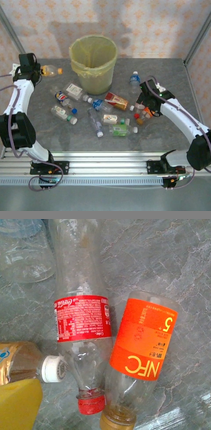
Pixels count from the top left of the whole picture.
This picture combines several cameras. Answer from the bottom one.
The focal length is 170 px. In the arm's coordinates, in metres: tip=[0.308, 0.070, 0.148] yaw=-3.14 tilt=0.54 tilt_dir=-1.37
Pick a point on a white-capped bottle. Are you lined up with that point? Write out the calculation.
White-capped bottle: at (10, 361)
Spot straight below the gripper: (135, 365)
Offset right in the picture ~ -0.130 m
Offset up in the picture ~ 0.001 m
Picture right, in the arm's axes = (cos(yaw), sin(yaw)) = (cos(-3.14), sin(-3.14)) = (-1.000, -0.002)
Picture up, in the arm's axes = (-sin(yaw), cos(yaw)) = (0.002, -1.000)
Move = offset right * picture right + offset up * picture up = -0.130 * (-1.000, -0.002) + 0.001 * (0.002, -1.000) = (0.130, -0.001) m
New position = tip + move = (0.308, 0.070) + (0.130, -0.001) = (0.438, 0.069) m
Length of the move = sqrt(0.130**2 + (-0.001)**2) = 0.130 m
Lined up (within 0.02 m)? 0.130 >= 0.02, so no
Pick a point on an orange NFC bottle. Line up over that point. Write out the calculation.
Orange NFC bottle: at (144, 342)
Spot straight below the gripper: (135, 365)
Offset right in the picture ~ 0.009 m
Offset up in the picture ~ 0.022 m
Picture right, in the arm's axes = (cos(yaw), sin(yaw)) = (cos(-3.14), sin(-3.14)) = (-1.000, -0.002)
Picture up, in the arm's axes = (-sin(yaw), cos(yaw)) = (0.002, -1.000)
Move = offset right * picture right + offset up * picture up = 0.009 * (-1.000, -0.002) + 0.022 * (0.002, -1.000) = (-0.009, -0.022) m
New position = tip + move = (0.308, 0.070) + (-0.009, -0.022) = (0.299, 0.048) m
Length of the move = sqrt((-0.009)**2 + (-0.022)**2) = 0.024 m
Lined up already (within 0.02 m)? 0.024 >= 0.02, so no
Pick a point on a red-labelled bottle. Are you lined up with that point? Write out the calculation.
Red-labelled bottle: at (82, 318)
Spot straight below the gripper: (135, 365)
Offset right in the picture ~ -0.053 m
Offset up in the picture ~ 0.046 m
Picture right, in the arm's axes = (cos(yaw), sin(yaw)) = (cos(-3.14), sin(-3.14)) = (-1.000, -0.002)
Picture up, in the arm's axes = (-sin(yaw), cos(yaw)) = (0.002, -1.000)
Move = offset right * picture right + offset up * picture up = -0.053 * (-1.000, -0.002) + 0.046 * (0.002, -1.000) = (0.053, -0.046) m
New position = tip + move = (0.308, 0.070) + (0.053, -0.046) = (0.361, 0.024) m
Length of the move = sqrt(0.053**2 + (-0.046)**2) = 0.070 m
Lined up (within 0.02 m)? 0.070 >= 0.02, so no
